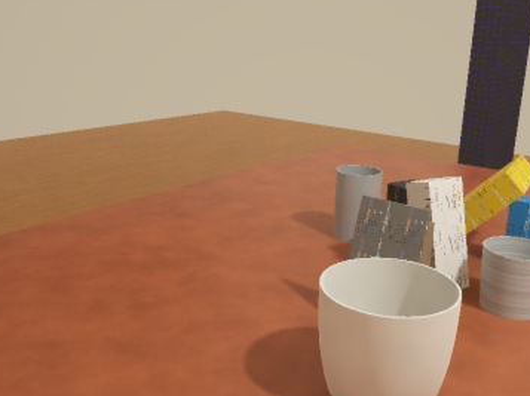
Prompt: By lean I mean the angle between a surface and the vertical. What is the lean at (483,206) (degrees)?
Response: 0

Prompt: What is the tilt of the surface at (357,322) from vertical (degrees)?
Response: 0

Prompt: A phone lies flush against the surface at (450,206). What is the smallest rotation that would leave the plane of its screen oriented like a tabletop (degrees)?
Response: 76

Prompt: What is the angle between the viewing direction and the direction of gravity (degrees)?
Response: 73

